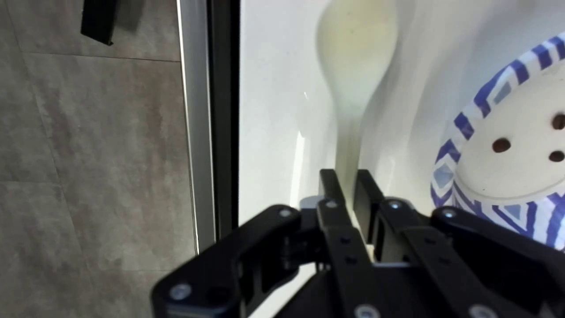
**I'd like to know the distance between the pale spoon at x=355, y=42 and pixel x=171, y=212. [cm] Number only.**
130.0

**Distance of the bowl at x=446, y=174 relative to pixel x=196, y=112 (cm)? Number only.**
18.1

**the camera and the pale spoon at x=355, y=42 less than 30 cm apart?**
yep

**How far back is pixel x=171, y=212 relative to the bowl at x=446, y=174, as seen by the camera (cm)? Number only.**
114.5

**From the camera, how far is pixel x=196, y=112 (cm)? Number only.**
25.4

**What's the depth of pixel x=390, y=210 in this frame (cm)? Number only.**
12.5

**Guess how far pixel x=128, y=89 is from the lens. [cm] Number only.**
105.6

